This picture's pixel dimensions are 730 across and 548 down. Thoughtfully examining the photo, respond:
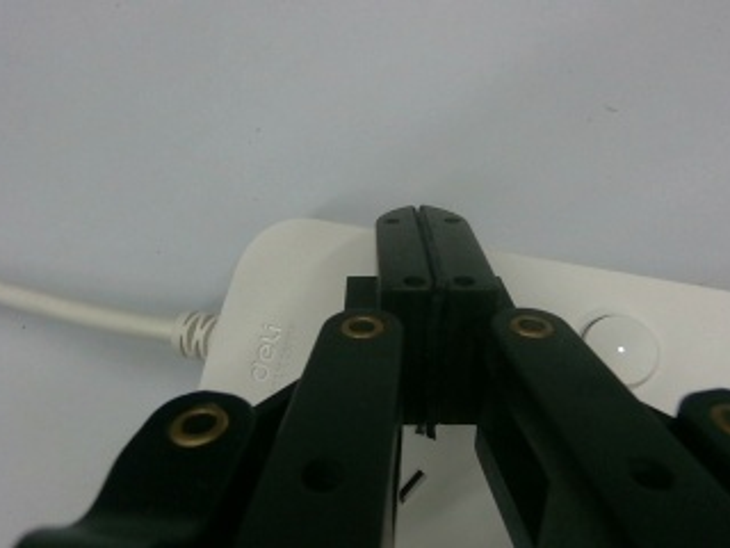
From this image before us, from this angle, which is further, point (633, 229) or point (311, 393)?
point (633, 229)

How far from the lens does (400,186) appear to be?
0.498 ft

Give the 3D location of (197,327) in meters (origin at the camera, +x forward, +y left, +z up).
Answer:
(0.131, 0.044, -0.014)

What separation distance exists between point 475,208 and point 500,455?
3.34 inches

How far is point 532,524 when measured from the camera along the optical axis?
64 millimetres

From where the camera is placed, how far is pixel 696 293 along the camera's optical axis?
0.322 ft

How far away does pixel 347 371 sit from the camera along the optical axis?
0.220 feet

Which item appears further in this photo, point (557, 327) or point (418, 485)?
point (418, 485)

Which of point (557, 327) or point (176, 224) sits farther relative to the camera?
point (176, 224)

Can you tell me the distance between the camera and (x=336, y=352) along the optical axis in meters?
0.071

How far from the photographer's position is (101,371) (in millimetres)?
156

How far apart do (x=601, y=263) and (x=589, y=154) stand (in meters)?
0.034

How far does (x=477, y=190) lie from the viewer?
14.6 centimetres

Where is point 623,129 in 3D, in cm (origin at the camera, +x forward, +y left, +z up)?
(14.2, -7.6, 4.3)

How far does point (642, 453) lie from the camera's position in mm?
52

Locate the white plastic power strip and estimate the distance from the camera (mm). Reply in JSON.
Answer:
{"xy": [290, 300], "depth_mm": 116}

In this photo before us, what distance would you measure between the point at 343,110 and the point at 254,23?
0.053 meters

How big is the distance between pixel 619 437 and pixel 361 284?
0.054 meters
